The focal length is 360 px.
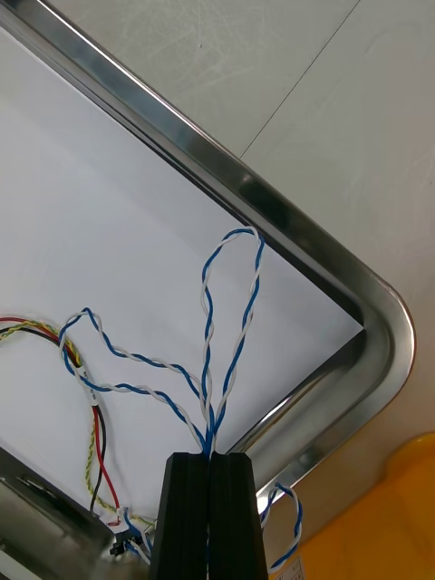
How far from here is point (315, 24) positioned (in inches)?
5.99

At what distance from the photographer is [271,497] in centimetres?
17.6

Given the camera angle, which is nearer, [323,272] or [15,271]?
[323,272]

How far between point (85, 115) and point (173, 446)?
7.29 inches

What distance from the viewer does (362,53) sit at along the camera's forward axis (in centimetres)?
15.3

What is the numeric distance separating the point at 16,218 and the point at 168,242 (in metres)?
0.08

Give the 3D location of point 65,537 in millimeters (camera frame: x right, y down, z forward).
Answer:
(-91, 157, 223)

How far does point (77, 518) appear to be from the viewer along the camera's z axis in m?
0.23

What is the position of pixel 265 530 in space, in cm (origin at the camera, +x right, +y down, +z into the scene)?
(3.5, 15.1, 22.2)

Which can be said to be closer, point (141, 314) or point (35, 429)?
point (141, 314)

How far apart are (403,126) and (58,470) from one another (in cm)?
27.3

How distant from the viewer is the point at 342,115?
160mm

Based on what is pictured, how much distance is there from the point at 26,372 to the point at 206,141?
6.63 inches

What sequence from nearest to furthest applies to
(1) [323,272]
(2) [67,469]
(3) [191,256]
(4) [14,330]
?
(1) [323,272], (3) [191,256], (4) [14,330], (2) [67,469]

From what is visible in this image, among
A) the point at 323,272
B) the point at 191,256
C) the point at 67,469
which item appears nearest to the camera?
the point at 323,272

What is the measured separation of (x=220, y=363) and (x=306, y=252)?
0.262 feet

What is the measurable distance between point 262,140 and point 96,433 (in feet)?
0.61

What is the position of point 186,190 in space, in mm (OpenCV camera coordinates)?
(-11, -48, 173)

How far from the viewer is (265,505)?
17.7 cm

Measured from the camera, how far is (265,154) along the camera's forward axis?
0.17m

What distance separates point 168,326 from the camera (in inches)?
7.55

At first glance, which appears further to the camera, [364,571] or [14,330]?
[14,330]

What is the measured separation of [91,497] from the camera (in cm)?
23.0
